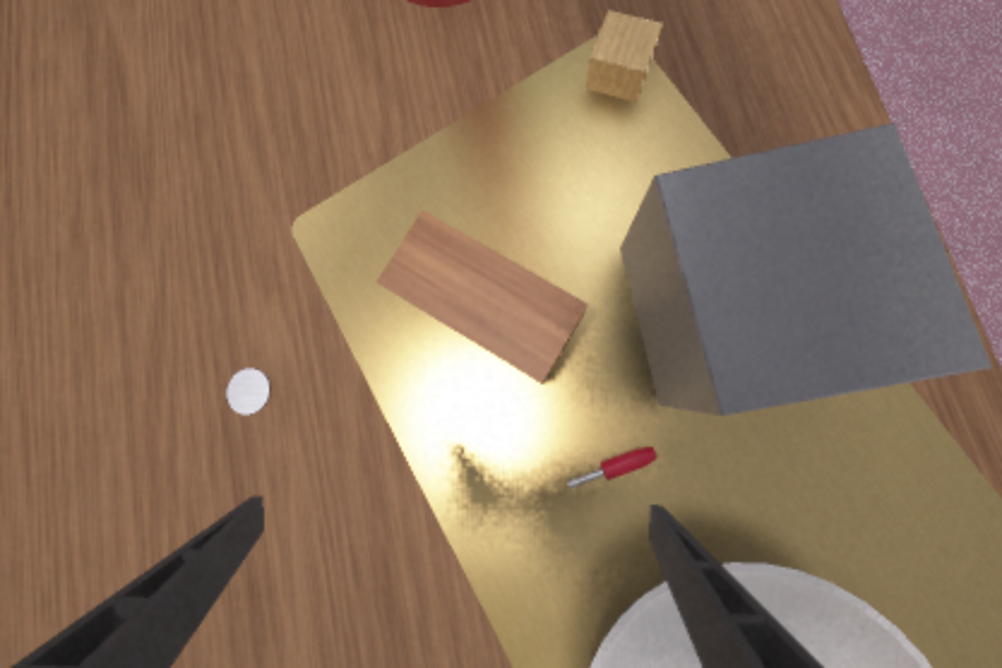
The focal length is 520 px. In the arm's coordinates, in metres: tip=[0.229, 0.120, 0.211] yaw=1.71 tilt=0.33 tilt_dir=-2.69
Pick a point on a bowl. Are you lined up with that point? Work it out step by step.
Bowl: pixel (825, 618)
Where the gripper would land: (504, 451)
Error right in the picture ≈ 0.130 m
Error up in the picture ≈ -0.057 m
Picture right, in the arm's axes = (cos(yaw), sin(yaw)) = (cos(1.71), sin(1.71)) = (-0.139, 0.990)
Picture up, in the arm's axes = (-sin(yaw), cos(yaw)) = (-0.990, -0.139)
Move = error right * picture right + error up * picture up = 0.130 * (-0.139, 0.990) + (-0.057) * (-0.990, -0.139) = (0.038, 0.137) m
New position = tip + move = (0.229, 0.120) + (0.038, 0.137) = (0.267, 0.257) m
Length of the move = sqrt(0.038^2 + 0.137^2) = 0.142 m
Lined up (within 0.02 m)? 0.142 >= 0.02, so no
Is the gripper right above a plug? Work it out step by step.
Plug: pixel (618, 467)
Where the gripper would land: (504, 451)
Error right in the picture ≈ 0.054 m
Error up in the picture ≈ -0.005 m
Picture right, in the arm's axes = (cos(yaw), sin(yaw)) = (cos(1.71), sin(1.71)) = (-0.139, 0.990)
Picture up, in the arm's axes = (-sin(yaw), cos(yaw)) = (-0.990, -0.139)
Move = error right * picture right + error up * picture up = 0.054 * (-0.139, 0.990) + (-0.005) * (-0.990, -0.139) = (-0.003, 0.054) m
New position = tip + move = (0.229, 0.120) + (-0.003, 0.054) = (0.226, 0.174) m
Length of the move = sqrt((-0.003)^2 + 0.054^2) = 0.054 m
Lined up (within 0.02 m)? 0.054 >= 0.02, so no
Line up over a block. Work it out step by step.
Block: pixel (484, 296)
Where the gripper would land: (504, 451)
Error right in the picture ≈ -0.005 m
Error up in the picture ≈ 0.069 m
Picture right, in the arm's axes = (cos(yaw), sin(yaw)) = (cos(1.71), sin(1.71)) = (-0.139, 0.990)
Picture up, in the arm's axes = (-sin(yaw), cos(yaw)) = (-0.990, -0.139)
Move = error right * picture right + error up * picture up = -0.005 * (-0.139, 0.990) + 0.069 * (-0.990, -0.139) = (-0.068, -0.015) m
New position = tip + move = (0.229, 0.120) + (-0.068, -0.015) = (0.161, 0.105) m
Length of the move = sqrt((-0.068)^2 + (-0.015)^2) = 0.070 m
Lined up before moving (within 0.02 m)? 0.070 >= 0.02, so no
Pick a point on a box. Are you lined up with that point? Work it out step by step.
Box: pixel (794, 277)
Where the gripper would land: (504, 451)
Error right in the picture ≈ 0.099 m
Error up in the picture ≈ 0.066 m
Picture right, in the arm's axes = (cos(yaw), sin(yaw)) = (cos(1.71), sin(1.71)) = (-0.139, 0.990)
Picture up, in the arm's axes = (-sin(yaw), cos(yaw)) = (-0.990, -0.139)
Move = error right * picture right + error up * picture up = 0.099 * (-0.139, 0.990) + 0.066 * (-0.990, -0.139) = (-0.079, 0.089) m
New position = tip + move = (0.229, 0.120) + (-0.079, 0.089) = (0.150, 0.209) m
Length of the move = sqrt((-0.079)^2 + 0.089^2) = 0.119 m
Lined up (within 0.02 m)? 0.119 >= 0.02, so no
